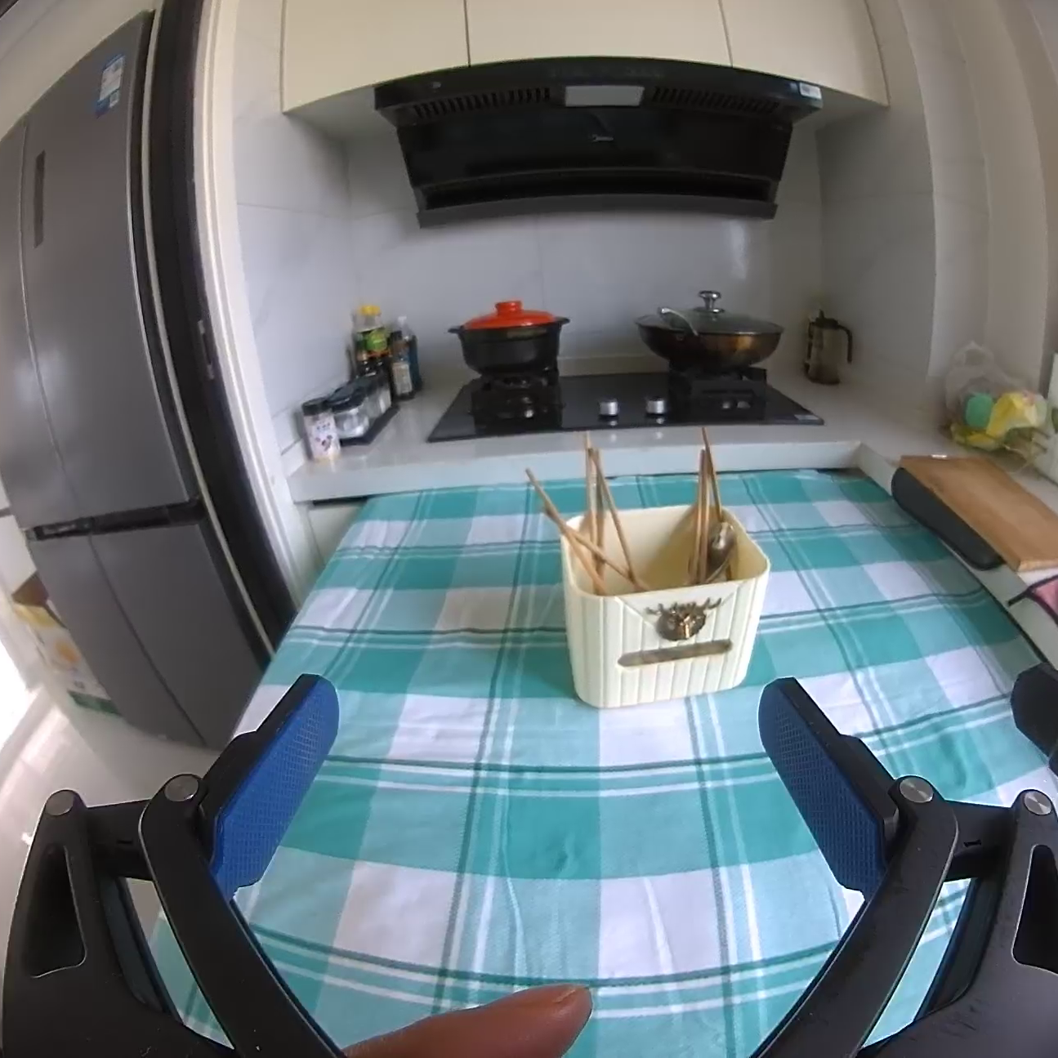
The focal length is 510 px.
Question: I'm wondering whether the red-lidded pot at 506,341 is less wide than 50 cm. (Y/N)
Answer: Y

Question: Where along the depth axis is the red-lidded pot at 506,341, counting from the camera? [centimeters] No need to be exact.
Answer: about 92 cm

